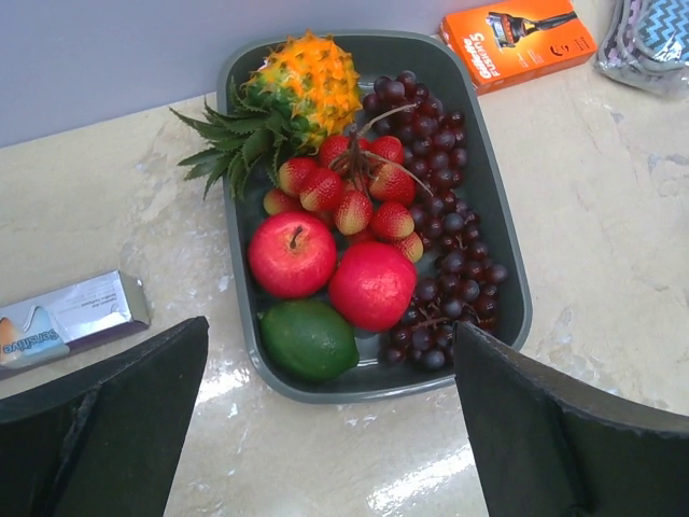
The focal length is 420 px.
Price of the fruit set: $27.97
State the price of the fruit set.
$27.97
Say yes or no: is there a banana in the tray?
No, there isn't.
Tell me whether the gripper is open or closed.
The gripper is open.
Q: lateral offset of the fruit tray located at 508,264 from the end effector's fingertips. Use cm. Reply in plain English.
Probably 15.6 cm right.
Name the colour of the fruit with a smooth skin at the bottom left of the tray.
It is green.
